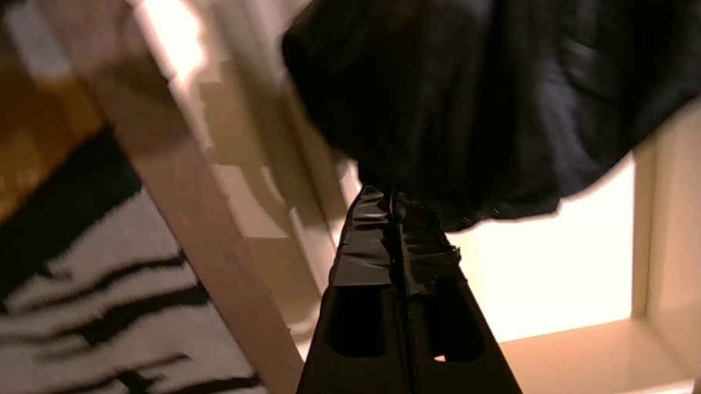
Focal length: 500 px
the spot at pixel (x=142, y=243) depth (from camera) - 64.5 cm
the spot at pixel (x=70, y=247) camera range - 64.1 cm
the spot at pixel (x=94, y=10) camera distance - 51.5 cm
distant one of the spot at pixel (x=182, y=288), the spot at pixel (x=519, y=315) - The spot at pixel (x=182, y=288)
